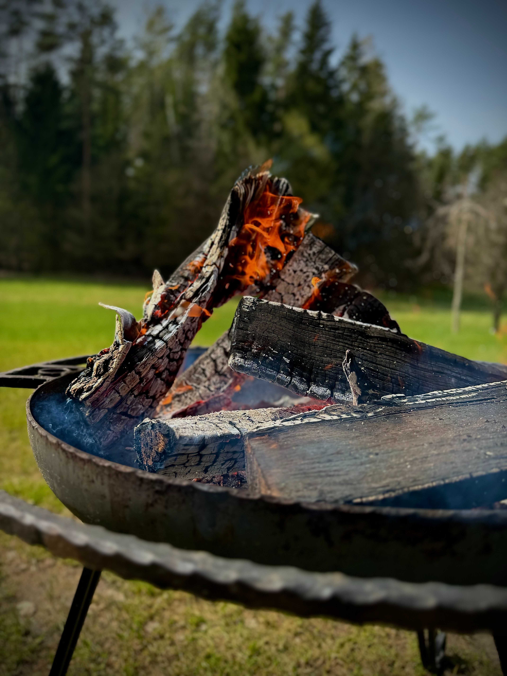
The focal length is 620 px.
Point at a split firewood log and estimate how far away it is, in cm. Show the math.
Position in the image: (189, 303)
Edge pixels: (90, 421), (288, 184)
Apparent span = √((288 - 90)² + (421 - 184)²) = 309 px
Real span ≈ 30.0 cm
Distance = focal length × real span / apparent span = 620 × 30.0 / 309 = 60.2 cm
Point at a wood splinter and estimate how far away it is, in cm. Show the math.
Position in the image: (359, 381)
Edge pixels: (345, 353), (369, 402)
Apparent span = √((369 - 345)² + (402 - 353)²) = 55 px
Real span ≈ 4.7 cm
Distance = focal length × real span / apparent span = 620 × 4.7 / 55 = 53.0 cm
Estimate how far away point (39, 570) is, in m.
0.844
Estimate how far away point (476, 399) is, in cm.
49.5
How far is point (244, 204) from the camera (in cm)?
60.9
